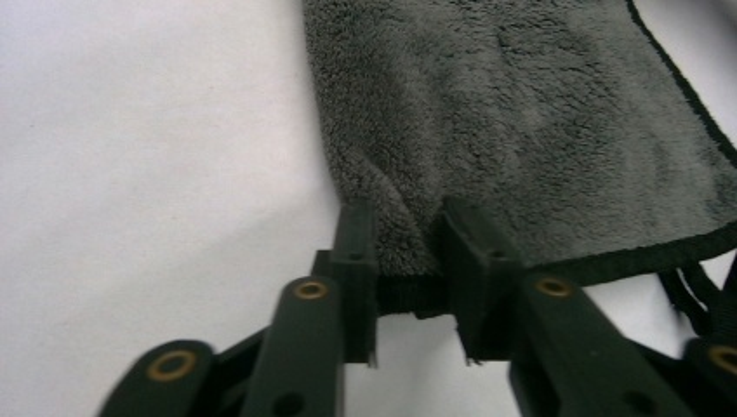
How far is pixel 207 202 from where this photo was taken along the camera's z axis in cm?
10.9

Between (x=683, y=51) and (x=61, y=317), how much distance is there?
29.4cm

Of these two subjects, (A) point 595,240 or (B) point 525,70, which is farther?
(B) point 525,70

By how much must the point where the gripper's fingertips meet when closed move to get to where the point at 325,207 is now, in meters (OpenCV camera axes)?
(-0.023, -0.008, 0.003)

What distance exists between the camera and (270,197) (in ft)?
0.377

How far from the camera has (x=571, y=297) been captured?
65mm

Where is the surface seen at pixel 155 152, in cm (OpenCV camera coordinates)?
(-6.3, -1.7, 11.0)

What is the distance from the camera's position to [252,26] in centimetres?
13.4

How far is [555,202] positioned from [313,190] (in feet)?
0.243

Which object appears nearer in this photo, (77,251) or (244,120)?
(77,251)

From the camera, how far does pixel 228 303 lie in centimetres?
10.2

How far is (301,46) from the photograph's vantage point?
0.436 ft

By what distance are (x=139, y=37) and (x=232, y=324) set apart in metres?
0.096

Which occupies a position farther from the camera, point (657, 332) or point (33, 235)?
point (657, 332)

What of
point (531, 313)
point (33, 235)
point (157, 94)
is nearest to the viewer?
point (531, 313)

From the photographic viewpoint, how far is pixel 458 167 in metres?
0.111

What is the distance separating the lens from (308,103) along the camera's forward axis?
12.4 cm

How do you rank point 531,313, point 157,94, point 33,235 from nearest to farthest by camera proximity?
point 531,313 < point 33,235 < point 157,94

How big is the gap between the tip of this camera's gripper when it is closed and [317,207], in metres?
0.027

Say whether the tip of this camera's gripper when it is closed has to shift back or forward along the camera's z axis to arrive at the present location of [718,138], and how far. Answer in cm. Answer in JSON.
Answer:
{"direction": "forward", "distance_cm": 3.0}

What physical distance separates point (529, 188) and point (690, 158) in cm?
7.0

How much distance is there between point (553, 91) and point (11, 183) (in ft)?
0.545

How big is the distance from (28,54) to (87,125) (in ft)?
0.093

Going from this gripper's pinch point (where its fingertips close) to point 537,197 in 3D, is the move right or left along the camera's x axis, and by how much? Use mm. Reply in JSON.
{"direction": "right", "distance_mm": 41}

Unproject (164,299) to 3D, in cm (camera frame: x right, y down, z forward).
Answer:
(-5.3, 2.4, 9.8)

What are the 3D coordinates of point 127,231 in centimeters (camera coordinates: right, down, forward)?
(-6.5, 0.6, 10.1)

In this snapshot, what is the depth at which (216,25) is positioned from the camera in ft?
0.427
